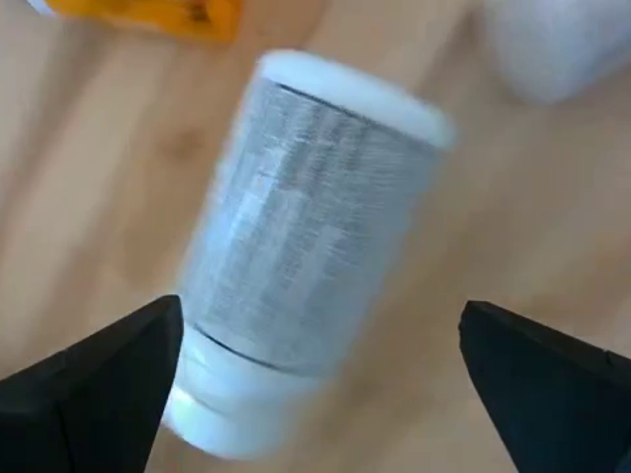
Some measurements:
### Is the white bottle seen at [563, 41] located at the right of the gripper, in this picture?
yes

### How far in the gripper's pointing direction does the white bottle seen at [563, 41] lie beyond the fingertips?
About 7.1 centimeters along the axis.

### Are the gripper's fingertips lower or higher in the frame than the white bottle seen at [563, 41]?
In the frame, the gripper's fingertips appear lower than the white bottle seen at [563, 41].

